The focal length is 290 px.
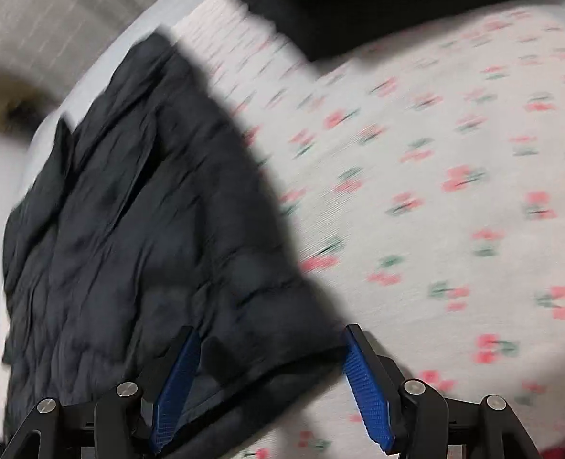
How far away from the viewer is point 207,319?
127 millimetres

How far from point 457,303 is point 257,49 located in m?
0.283

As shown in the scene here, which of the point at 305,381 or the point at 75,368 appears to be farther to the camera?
the point at 75,368

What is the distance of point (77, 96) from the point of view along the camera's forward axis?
859mm

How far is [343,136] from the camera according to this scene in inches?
6.87

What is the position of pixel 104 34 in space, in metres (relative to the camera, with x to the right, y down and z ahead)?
(-1.483, -1.728, 1.765)

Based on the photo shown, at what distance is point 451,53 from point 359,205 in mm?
140

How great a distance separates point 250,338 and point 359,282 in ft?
0.194

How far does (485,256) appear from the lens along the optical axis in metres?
0.112

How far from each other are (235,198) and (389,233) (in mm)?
81

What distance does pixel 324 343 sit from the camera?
103 mm

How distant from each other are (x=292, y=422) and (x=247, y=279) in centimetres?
7.6

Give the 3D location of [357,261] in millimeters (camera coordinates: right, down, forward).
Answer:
(37, 15, 143)

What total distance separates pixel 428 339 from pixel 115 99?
0.390 m

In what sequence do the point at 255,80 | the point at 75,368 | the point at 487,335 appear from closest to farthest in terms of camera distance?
the point at 487,335, the point at 75,368, the point at 255,80

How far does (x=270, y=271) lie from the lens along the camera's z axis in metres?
0.122

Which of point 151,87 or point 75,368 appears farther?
point 151,87

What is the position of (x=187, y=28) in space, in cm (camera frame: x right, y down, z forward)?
(-16.5, -37.1, 42.6)

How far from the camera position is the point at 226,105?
24.7 cm

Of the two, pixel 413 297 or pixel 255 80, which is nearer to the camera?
pixel 413 297

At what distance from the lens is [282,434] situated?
0.121 meters

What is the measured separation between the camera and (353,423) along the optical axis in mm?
111

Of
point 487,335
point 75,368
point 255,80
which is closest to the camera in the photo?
point 487,335
